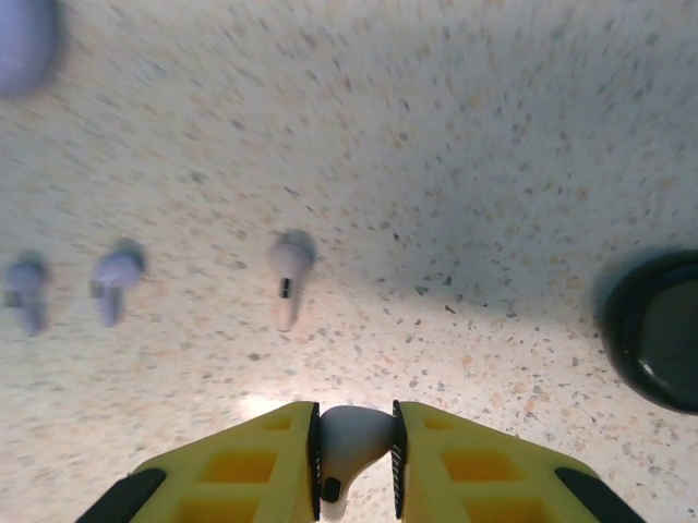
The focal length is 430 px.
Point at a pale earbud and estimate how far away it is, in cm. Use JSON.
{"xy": [289, 260], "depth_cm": 15.5}
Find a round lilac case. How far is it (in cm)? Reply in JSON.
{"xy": [27, 21], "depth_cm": 16.0}
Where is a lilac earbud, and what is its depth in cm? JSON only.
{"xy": [120, 269], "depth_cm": 16.9}
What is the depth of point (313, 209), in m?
0.16
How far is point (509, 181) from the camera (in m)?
0.14
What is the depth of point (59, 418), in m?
0.19
